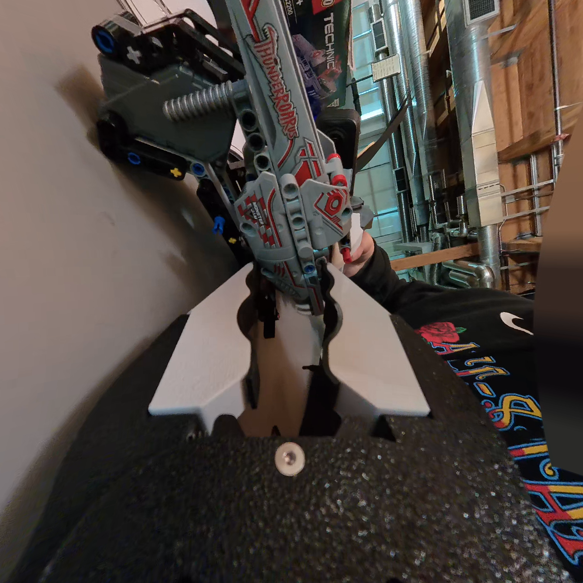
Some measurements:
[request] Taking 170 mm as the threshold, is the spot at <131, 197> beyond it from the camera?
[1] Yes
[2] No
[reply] [2] No
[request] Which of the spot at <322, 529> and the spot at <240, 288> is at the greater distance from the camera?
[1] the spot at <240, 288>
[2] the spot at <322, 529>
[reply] [1] the spot at <240, 288>
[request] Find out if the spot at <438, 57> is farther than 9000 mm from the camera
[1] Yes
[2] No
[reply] [2] No
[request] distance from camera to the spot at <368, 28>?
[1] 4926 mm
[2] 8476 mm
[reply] [1] 4926 mm
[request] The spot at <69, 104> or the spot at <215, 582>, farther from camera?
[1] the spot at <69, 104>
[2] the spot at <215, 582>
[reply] [1] the spot at <69, 104>
